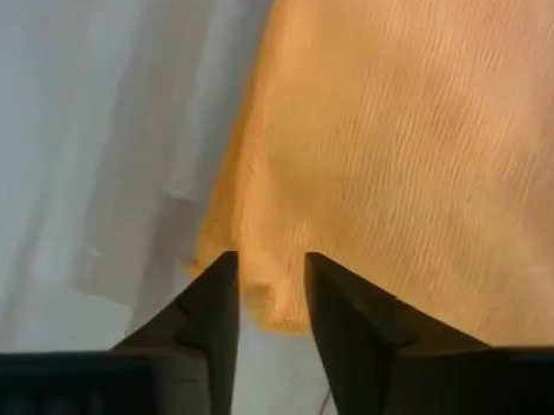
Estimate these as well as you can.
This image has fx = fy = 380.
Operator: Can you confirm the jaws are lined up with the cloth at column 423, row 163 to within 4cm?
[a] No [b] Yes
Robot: a
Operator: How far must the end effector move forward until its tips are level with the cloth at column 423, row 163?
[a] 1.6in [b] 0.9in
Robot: a
